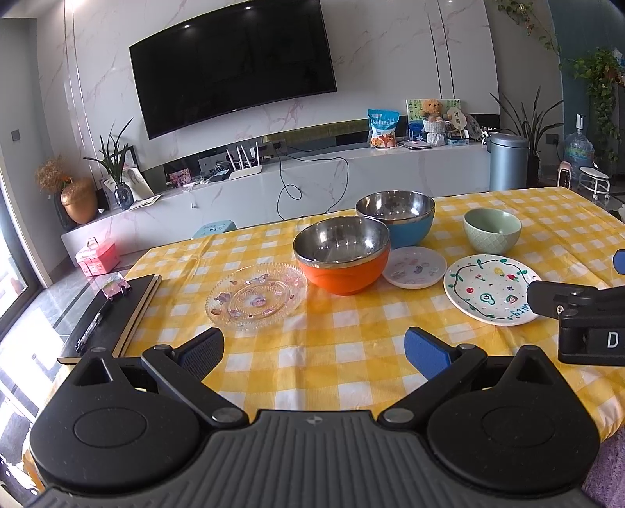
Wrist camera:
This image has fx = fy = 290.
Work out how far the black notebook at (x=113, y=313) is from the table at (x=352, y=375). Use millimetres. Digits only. 385
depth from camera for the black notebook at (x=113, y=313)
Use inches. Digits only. 15.4
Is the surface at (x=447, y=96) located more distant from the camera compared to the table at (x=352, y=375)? yes
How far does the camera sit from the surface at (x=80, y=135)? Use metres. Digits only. 1.498
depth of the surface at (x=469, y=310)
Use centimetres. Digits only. 29.4
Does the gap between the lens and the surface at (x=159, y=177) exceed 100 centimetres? yes
